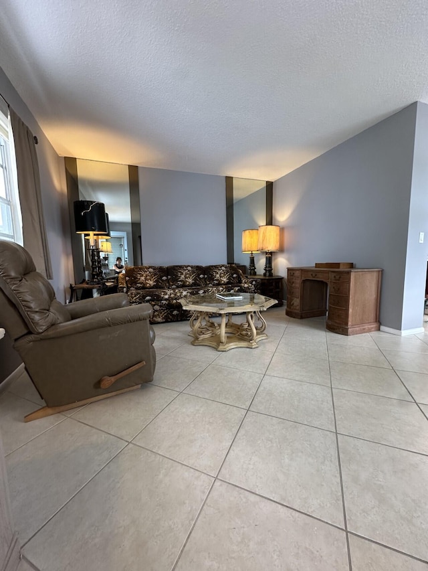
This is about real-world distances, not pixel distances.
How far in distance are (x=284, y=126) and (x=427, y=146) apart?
4.99 feet

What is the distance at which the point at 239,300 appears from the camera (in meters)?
2.40

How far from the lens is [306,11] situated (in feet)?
4.74

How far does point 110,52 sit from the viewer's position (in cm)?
172

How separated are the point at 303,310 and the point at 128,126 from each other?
3330 mm

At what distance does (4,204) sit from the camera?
6.61 feet

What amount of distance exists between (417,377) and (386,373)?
196mm

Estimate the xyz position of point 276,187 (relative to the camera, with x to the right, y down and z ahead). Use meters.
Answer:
(1.26, -1.96, 4.58)

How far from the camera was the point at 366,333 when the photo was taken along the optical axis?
9.03 ft

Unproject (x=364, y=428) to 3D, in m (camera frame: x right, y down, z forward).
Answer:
(0.81, 0.76, 1.22)

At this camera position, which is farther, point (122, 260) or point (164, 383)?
point (122, 260)

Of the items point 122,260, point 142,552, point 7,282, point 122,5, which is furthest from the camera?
point 122,260

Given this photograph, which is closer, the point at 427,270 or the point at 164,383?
the point at 164,383

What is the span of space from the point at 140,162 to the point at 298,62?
8.81 feet

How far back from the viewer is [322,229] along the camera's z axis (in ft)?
11.6

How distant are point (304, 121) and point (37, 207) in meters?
3.03

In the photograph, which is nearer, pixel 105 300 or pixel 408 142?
pixel 105 300

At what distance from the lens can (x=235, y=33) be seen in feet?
5.20

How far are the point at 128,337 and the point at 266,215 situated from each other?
405cm

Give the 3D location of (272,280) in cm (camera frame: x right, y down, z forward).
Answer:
(110, -9, 426)

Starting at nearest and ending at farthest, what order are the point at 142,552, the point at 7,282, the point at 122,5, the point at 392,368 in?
1. the point at 142,552
2. the point at 7,282
3. the point at 122,5
4. the point at 392,368

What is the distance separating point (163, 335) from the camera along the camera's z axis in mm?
2797

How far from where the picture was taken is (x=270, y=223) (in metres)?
4.72
